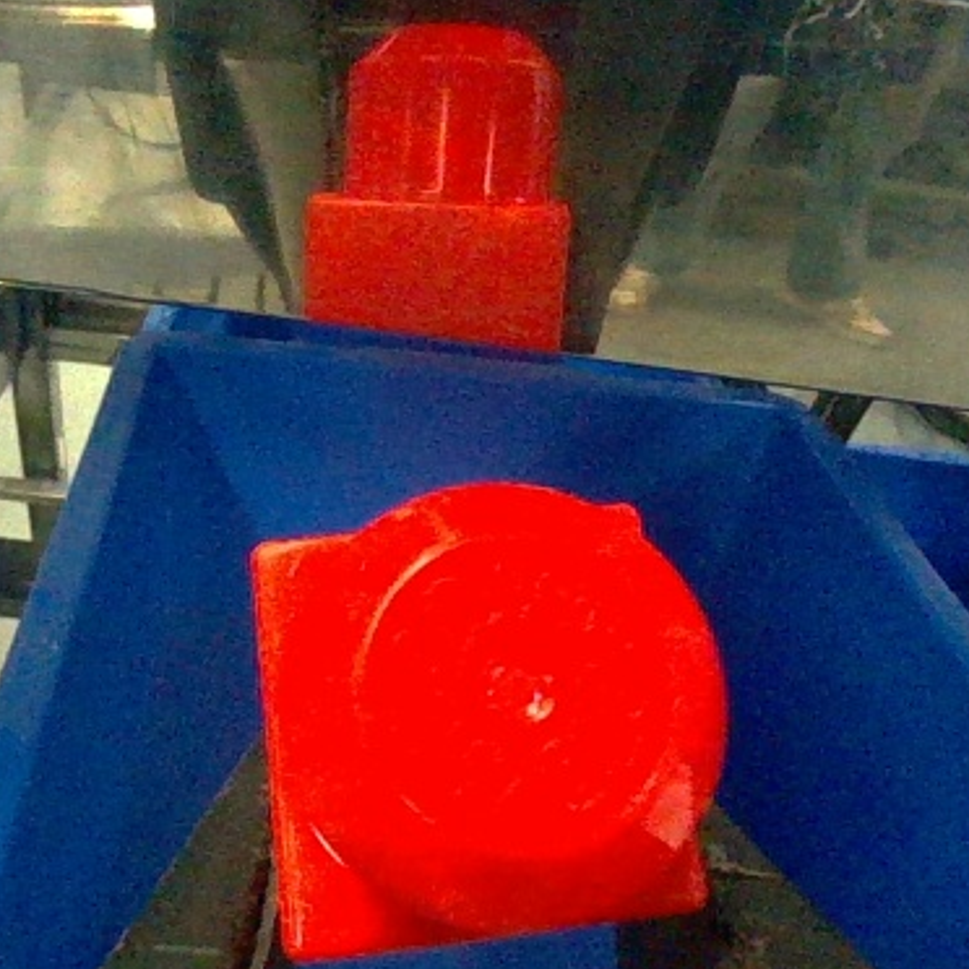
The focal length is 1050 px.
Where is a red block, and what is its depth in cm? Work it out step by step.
Pixel: (493, 678)
Edges: (268, 737), (721, 686)
Size in the image = √((721 − 268)² + (737 − 686)²) = 456 px
Physical size ≈ 3.1 cm
Depth = focal length × physical size ÷ size in the image = 1050 × 3.1 ÷ 456 = 7.1 cm
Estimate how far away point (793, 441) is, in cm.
52.9
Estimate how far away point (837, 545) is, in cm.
47.7
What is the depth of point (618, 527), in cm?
7.6
